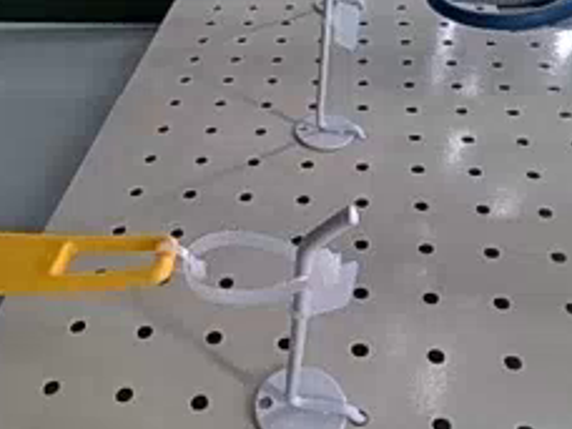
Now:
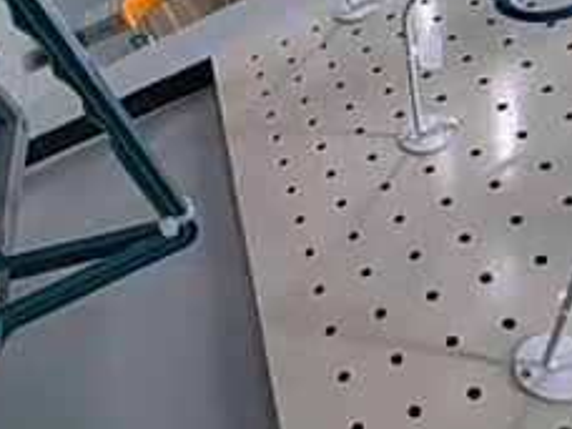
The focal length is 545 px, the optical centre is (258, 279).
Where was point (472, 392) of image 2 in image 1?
[198, 401]
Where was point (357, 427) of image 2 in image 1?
[52, 386]
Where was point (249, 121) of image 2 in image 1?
[170, 57]
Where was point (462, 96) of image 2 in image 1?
[384, 114]
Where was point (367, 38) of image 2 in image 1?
hidden
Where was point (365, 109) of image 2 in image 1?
[284, 88]
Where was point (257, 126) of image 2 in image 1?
[174, 63]
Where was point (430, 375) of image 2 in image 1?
[167, 363]
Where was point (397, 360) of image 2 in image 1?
[144, 333]
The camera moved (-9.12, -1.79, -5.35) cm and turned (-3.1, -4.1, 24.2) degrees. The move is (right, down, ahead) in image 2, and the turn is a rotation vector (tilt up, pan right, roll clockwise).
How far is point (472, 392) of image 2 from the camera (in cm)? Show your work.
Same point in image 1: (198, 401)
Lens distortion: small
Without the rotation = (198, 401) rotated by (3.1, 4.1, -24.2) degrees = (285, 377)
Parallax in x = 285 - 472 = -187 px
Pixels from centre = 285 - 258 = 27 px
Depth = (focal length · move right - pixels from centre · move ahead) / parallax = (545 · (-9.12) - 27 · (-5.35)) / (-187) = (-4970.4 - (-144.45)) / (-187) = -4825.95 / (-187) = 25.8 cm
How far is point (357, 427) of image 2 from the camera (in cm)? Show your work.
Same point in image 1: (52, 386)
Lens distortion: small
Without the rotation = (52, 386) rotated by (3.1, 4.1, -24.2) degrees = (150, 419)
Parallax in x = 150 - 357 = -207 px
Pixels from centre = 150 - 258 = -108 px
Depth = (focal length · move right - pixels from centre · move ahead) / parallax = (545 · (-9.12) - (-108) · (-5.35)) / (-207) = (-4970.4 - 577.8) / (-207) = -5548.2 / (-207) = 26.8 cm
